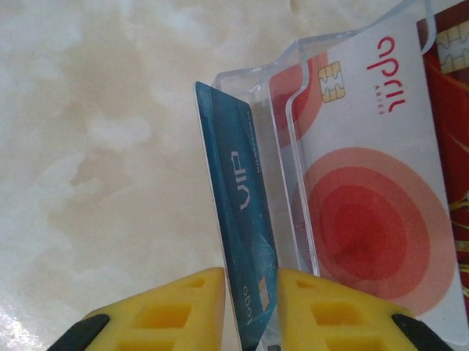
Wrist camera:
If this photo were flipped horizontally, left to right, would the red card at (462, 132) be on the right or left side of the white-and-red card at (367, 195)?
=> left
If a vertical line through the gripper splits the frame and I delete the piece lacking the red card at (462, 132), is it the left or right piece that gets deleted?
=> left
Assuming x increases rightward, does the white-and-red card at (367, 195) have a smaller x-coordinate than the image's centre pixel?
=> no
